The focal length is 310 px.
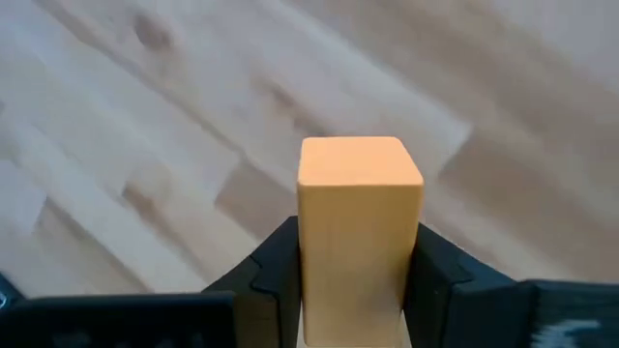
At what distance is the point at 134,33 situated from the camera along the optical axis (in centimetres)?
21.5

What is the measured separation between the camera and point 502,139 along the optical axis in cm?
16.7

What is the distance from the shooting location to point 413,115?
0.580 ft

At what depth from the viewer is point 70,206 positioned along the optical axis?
9.74 inches

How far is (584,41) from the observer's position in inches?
6.04

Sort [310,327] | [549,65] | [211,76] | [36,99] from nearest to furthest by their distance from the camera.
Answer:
[310,327] → [549,65] → [211,76] → [36,99]

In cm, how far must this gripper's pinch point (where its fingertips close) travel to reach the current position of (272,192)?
10.2

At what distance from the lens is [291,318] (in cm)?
8.4

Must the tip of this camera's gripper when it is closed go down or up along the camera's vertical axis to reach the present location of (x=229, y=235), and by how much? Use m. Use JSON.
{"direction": "down", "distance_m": 0.023}

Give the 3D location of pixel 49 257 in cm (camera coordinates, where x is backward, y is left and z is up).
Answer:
(-25.9, 22.1, -6.9)

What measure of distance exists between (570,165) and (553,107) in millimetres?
31

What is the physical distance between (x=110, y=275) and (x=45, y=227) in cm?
7.2

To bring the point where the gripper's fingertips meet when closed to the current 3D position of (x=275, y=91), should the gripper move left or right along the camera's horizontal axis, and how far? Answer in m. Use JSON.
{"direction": "left", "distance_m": 0.035}

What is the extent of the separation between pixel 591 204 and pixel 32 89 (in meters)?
0.383

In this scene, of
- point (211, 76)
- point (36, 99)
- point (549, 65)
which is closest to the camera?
point (549, 65)

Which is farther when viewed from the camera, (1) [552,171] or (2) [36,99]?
(2) [36,99]

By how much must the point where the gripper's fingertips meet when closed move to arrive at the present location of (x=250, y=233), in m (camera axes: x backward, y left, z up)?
(-0.101, 0.054, -0.020)

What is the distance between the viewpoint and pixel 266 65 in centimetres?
19.5

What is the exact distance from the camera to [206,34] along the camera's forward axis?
0.202 metres

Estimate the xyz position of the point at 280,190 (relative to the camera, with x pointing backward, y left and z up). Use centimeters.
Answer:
(-20.2, 2.2, -1.0)

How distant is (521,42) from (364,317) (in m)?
0.160

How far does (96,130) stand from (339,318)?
9.29 inches

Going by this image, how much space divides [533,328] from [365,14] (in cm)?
17.6

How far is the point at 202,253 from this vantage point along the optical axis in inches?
8.71

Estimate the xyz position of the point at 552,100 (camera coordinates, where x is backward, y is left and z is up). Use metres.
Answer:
(-0.159, -0.122, 0.039)

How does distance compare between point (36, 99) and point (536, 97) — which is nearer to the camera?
point (536, 97)

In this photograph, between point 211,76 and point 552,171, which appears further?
point 211,76
